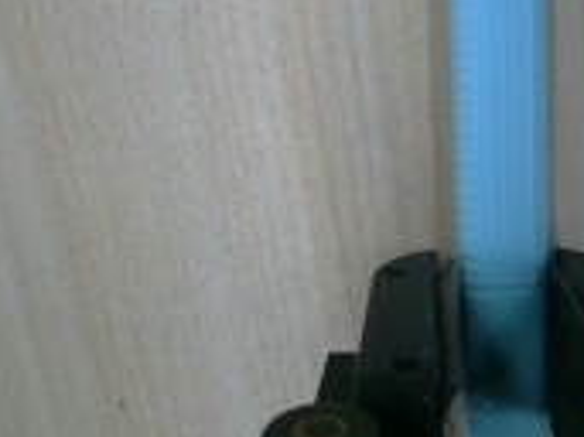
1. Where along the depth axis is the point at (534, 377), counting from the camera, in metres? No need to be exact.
The depth is 0.09 metres.
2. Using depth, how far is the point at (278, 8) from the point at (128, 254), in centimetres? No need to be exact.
Just about 4 centimetres.
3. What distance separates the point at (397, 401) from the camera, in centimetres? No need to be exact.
About 7 centimetres.
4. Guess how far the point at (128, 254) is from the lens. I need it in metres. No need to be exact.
Somewhere near 0.12 metres.
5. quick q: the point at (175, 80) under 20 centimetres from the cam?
Yep.
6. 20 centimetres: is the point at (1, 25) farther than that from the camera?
Nope.
